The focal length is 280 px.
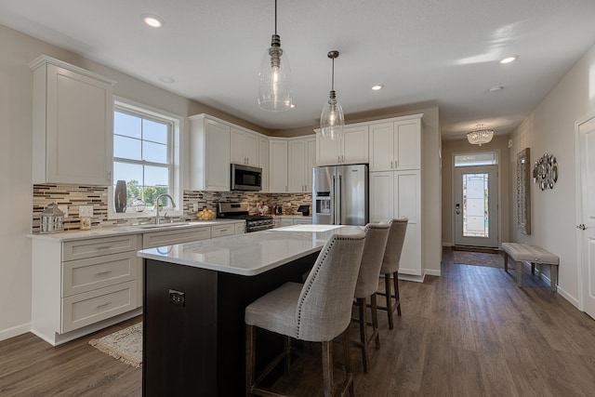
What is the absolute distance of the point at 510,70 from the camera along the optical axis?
321cm

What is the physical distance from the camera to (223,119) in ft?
15.8

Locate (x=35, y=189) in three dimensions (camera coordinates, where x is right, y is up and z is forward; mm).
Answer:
(-2394, 85, 2578)

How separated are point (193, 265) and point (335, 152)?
12.1ft

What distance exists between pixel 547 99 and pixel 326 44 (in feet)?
11.6

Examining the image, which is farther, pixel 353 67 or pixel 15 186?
pixel 353 67

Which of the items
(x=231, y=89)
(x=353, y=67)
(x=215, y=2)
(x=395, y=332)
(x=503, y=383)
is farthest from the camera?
(x=231, y=89)

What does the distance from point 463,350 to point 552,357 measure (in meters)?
0.62

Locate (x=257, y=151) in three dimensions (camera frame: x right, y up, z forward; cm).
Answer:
(-73, 85, 508)

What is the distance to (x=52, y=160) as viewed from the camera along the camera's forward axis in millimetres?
2463

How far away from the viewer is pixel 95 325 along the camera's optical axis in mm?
2531

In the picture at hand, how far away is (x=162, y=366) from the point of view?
1.47 metres

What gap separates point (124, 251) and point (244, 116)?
10.4 feet

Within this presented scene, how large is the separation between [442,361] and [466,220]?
599 cm

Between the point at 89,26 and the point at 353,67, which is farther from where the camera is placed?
the point at 353,67

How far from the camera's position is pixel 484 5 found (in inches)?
83.2

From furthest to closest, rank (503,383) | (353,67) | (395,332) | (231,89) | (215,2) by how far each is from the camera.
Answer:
(231,89) → (353,67) → (395,332) → (215,2) → (503,383)

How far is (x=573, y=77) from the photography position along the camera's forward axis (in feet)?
10.3

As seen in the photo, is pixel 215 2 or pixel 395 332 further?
pixel 395 332

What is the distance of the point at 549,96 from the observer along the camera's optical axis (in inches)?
153

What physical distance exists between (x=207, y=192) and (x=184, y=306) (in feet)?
10.7

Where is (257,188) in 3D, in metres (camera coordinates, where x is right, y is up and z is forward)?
(-0.72, 0.18, 5.03)

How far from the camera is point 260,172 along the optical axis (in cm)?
514
